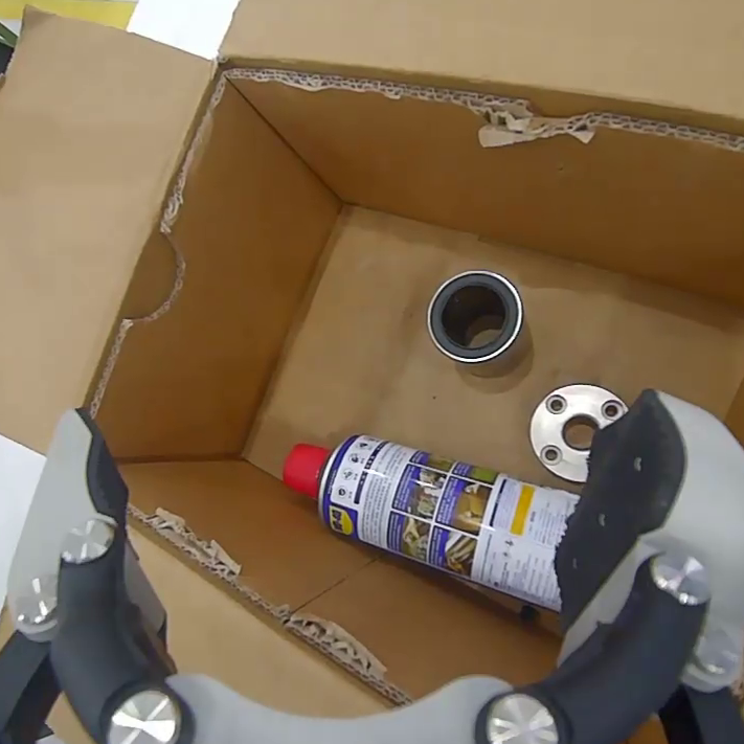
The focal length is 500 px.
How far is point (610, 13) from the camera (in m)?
0.170
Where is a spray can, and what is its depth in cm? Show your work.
Position in the image: (436, 508)
Endpoints: (415, 562), (444, 460)
Apparent span = sqrt((444 - 415)^2 + (562 - 460)^2) = 106 px
Physical span ≈ 6.0 cm
Distance = focal length * physical span / apparent span = 500 * 6.0 / 106 = 28.3 cm
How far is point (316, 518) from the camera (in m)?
0.336
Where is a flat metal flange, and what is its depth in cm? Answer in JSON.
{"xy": [569, 436], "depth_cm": 29.5}
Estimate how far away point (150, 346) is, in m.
0.279
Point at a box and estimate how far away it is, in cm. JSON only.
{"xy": [542, 199], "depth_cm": 25.2}
